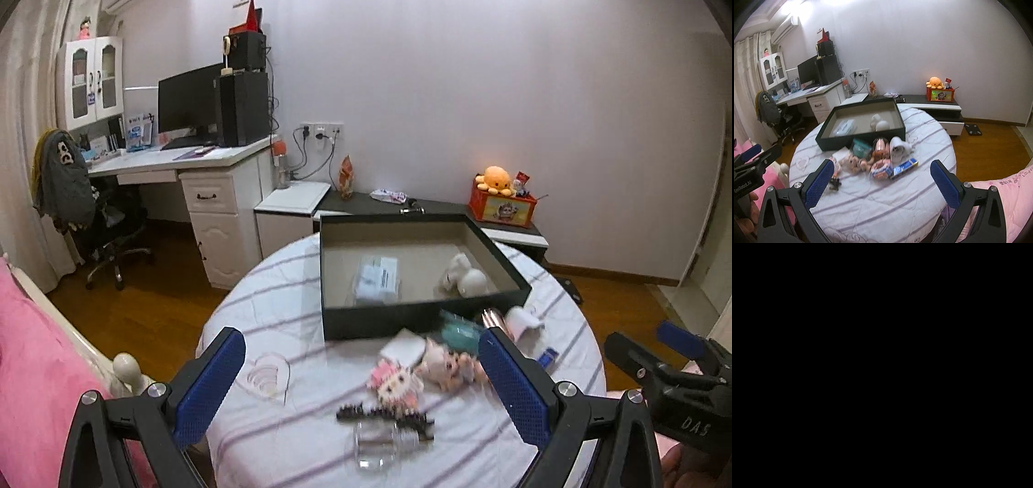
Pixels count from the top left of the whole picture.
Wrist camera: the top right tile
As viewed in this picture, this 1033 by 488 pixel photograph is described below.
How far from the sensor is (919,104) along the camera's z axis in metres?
1.167

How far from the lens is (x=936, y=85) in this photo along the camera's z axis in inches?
43.00

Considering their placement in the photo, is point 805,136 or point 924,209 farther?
point 805,136

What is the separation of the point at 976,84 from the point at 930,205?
5.474 ft

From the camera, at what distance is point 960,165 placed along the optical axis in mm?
898

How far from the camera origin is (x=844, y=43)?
115.1 cm

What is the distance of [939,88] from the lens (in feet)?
3.539

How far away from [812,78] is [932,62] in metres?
1.653

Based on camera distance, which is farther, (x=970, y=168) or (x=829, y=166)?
(x=970, y=168)

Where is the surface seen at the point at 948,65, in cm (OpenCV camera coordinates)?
(81.4, -76.3, 107.9)

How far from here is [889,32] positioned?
100.2 centimetres

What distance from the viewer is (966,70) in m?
1.026

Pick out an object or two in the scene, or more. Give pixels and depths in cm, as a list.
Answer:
- round table (876, 198): 20.6 cm

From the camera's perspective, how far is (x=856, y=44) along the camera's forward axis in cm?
115.4

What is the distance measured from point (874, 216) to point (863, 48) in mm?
1554

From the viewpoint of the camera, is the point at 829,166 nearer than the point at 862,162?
Yes

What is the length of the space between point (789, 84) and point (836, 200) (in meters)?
2.556

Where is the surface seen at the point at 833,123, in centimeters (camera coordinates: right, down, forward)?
(-20.4, -2.1, 45.7)
